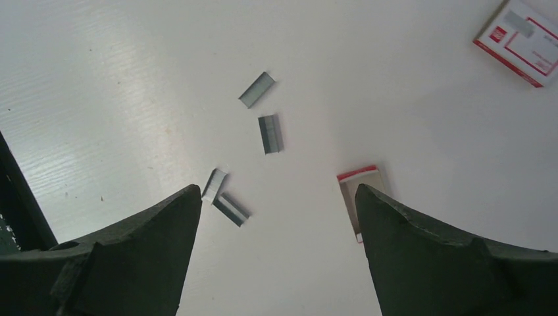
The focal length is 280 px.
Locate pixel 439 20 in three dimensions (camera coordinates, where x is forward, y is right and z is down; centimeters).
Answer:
(23.6, 13.3, -11.6)

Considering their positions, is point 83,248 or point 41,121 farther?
point 41,121

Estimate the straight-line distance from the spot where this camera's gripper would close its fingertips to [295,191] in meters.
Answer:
0.125

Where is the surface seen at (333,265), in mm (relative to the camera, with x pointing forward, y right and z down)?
(285, 52, 109)

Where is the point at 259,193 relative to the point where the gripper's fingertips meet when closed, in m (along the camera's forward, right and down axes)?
(0.125, -0.019, 0.017)

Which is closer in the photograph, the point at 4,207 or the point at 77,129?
the point at 77,129

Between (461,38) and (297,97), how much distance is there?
0.484 feet

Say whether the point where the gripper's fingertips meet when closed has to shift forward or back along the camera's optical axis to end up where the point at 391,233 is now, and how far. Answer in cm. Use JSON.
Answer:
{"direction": "back", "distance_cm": 4.8}

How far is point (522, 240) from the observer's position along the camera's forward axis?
10.57 inches

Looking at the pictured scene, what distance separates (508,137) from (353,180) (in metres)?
0.143

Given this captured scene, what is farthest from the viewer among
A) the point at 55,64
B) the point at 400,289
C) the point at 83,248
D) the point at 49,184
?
the point at 49,184

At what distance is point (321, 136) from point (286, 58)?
7.6 cm

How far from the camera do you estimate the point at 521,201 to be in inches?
10.27

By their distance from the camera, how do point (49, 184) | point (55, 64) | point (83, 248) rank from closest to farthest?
point (83, 248) → point (55, 64) → point (49, 184)

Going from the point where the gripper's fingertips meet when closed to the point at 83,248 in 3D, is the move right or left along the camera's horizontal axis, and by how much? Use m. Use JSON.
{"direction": "left", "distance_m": 0.048}

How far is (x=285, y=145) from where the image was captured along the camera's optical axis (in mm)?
264

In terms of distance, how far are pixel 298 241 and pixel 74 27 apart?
28.9 cm

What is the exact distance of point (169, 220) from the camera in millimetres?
105

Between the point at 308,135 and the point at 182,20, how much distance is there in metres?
0.152

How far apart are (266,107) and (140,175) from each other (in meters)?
0.142

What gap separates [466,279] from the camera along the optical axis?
0.061 m

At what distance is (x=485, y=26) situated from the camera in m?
0.234

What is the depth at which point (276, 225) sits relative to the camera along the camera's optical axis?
280mm

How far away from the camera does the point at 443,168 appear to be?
26.0 centimetres

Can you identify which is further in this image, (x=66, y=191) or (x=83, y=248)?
(x=66, y=191)

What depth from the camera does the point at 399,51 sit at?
24.2 centimetres

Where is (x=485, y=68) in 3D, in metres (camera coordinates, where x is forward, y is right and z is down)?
(0.241, 0.175, -0.077)
